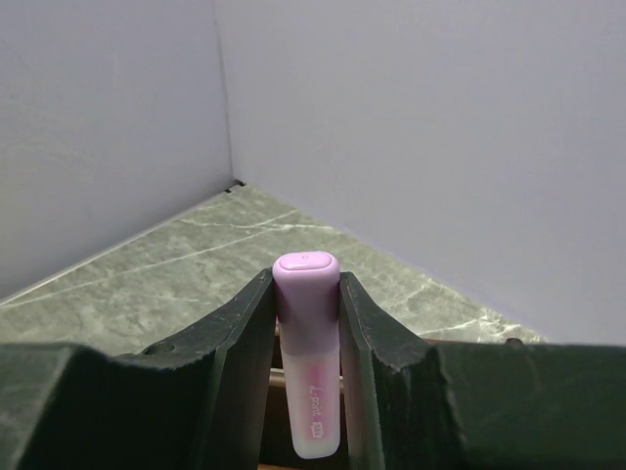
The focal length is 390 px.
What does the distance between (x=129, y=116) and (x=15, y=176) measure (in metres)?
0.151

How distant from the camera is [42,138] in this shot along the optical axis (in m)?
0.442

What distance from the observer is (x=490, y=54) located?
0.329 m

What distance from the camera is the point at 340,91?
0.455m

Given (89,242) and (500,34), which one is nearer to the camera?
(500,34)

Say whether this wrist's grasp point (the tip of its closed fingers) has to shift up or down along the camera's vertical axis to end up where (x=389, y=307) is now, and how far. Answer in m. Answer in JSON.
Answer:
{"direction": "down", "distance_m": 0.066}

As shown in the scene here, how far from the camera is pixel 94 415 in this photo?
0.123ft

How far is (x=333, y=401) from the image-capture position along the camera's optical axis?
0.161 meters

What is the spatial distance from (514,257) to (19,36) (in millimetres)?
560

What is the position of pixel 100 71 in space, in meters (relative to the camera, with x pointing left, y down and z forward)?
(0.267, -0.195, 0.462)

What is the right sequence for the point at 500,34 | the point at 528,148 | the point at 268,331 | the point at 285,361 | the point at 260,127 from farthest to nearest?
the point at 260,127 > the point at 528,148 > the point at 500,34 > the point at 285,361 > the point at 268,331

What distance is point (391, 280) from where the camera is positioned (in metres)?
0.469

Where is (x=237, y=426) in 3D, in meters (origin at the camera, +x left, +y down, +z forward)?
(0.018, 0.041, 0.082)

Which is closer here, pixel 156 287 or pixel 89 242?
pixel 156 287

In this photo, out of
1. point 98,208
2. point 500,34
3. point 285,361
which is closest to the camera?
point 285,361

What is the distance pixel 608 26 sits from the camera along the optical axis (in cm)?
27.1

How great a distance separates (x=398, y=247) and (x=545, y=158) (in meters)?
0.206

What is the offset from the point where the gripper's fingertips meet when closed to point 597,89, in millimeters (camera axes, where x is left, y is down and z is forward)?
(-217, -128, 142)

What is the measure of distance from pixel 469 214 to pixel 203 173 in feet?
1.405

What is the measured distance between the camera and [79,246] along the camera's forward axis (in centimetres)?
52.1

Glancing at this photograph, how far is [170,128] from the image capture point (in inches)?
22.13

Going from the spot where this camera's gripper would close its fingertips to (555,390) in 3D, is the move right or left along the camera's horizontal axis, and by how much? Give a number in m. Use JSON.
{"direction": "right", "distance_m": 0.025}

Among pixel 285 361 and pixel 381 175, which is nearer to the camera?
pixel 285 361

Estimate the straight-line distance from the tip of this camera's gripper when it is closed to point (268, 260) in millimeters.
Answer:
350

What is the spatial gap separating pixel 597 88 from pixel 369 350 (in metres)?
0.324

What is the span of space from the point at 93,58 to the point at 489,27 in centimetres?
43.1

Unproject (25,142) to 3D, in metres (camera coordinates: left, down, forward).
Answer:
(0.335, -0.103, 0.432)
